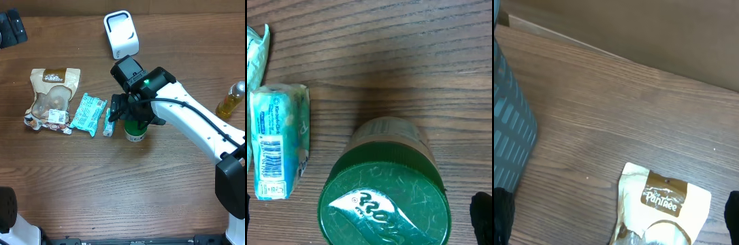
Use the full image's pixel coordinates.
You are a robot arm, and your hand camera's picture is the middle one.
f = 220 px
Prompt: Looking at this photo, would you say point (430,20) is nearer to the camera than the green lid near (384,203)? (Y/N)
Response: N

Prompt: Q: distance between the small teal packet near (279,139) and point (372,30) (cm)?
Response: Estimated: 10.1 centimeters.

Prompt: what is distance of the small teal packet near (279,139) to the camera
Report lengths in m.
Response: About 0.139 meters.

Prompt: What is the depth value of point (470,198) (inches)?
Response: Close to 7.4 inches.

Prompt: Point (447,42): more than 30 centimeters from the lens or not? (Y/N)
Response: N

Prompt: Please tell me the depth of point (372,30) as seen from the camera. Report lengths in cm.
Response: Roughly 16.2 centimeters from the viewpoint.

